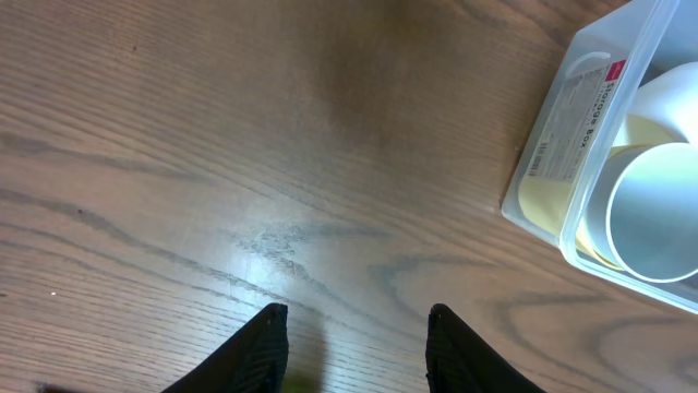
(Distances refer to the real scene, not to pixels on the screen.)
From point 568,239 to point 428,312 it is 14 centimeters.
The distance between the lens and point 181,340 is 29 centimeters.
From point 62,18 to point 181,340 it is 25 centimeters.
The depth of point 568,239 is 20 centimeters.
The distance between the camera and point 134,188 comes out to 27 centimeters.
